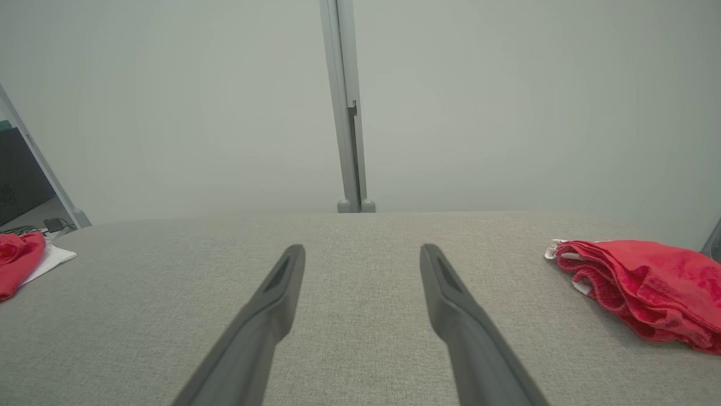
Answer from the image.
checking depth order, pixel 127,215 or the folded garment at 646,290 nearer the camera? folded garment at 646,290
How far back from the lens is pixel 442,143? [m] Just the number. 0.724
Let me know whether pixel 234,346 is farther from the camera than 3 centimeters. Yes
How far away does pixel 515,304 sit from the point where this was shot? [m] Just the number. 0.277
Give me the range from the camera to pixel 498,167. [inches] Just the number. 28.8
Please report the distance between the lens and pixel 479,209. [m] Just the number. 0.791
